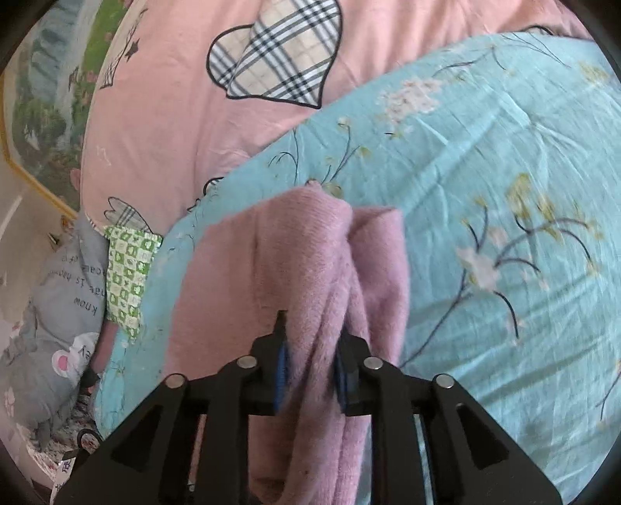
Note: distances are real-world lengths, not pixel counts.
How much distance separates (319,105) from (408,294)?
26.0 cm

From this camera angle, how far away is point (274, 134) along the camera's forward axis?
0.994 feet

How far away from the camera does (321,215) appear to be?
112 millimetres

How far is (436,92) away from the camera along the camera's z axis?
147 mm

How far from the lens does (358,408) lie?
0.067 m

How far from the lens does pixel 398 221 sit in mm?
129

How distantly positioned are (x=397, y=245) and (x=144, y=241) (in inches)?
26.65

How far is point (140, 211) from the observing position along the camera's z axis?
18.41 inches

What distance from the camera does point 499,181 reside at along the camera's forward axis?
0.100 m

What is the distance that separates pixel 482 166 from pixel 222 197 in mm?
338

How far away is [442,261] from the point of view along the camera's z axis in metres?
0.117

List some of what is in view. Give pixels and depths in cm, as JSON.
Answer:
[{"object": "turquoise floral sheet", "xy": [485, 162], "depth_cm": 10.8}]

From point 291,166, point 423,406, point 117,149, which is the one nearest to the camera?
point 423,406

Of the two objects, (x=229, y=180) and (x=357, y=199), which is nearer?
(x=357, y=199)

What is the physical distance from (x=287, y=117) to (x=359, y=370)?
0.313 m

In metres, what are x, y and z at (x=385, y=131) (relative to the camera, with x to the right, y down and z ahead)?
(0.063, -0.105, 0.171)

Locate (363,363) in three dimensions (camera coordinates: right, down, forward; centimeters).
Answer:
(1.9, 3.7, 7.7)

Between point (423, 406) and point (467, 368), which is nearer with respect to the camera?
point (423, 406)
